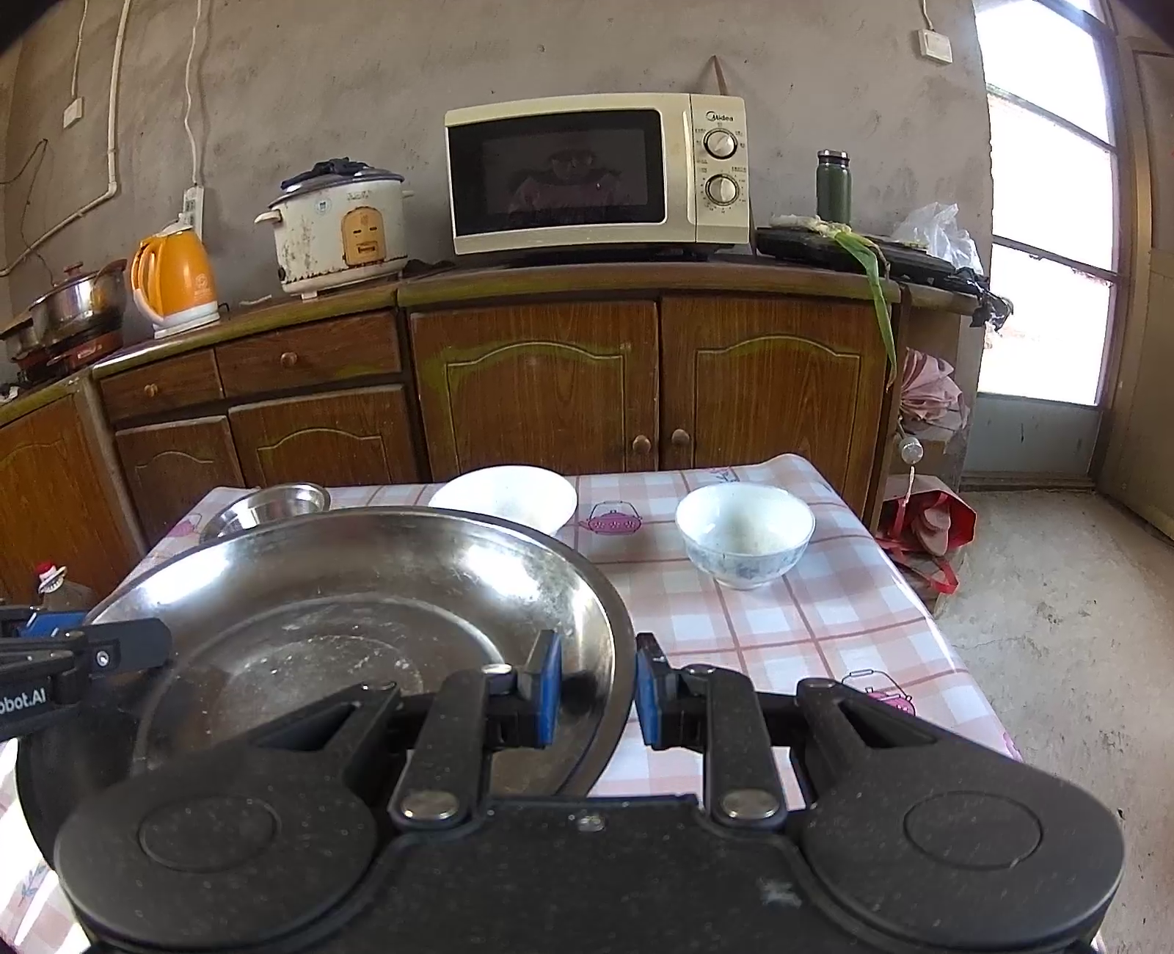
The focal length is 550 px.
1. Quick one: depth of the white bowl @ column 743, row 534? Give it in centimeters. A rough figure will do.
54 cm.
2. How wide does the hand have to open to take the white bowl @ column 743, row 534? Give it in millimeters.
118 mm.
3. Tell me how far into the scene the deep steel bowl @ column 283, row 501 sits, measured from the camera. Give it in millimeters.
595 mm.
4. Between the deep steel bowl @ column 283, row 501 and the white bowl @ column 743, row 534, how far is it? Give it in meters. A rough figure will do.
0.53 m.
